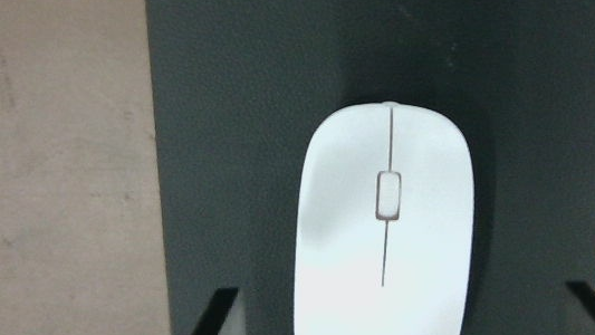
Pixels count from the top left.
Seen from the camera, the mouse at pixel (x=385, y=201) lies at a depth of 172 mm.
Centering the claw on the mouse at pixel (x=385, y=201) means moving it 3 mm to the left and 26 mm up.
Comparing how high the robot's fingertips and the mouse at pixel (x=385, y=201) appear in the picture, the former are lower.
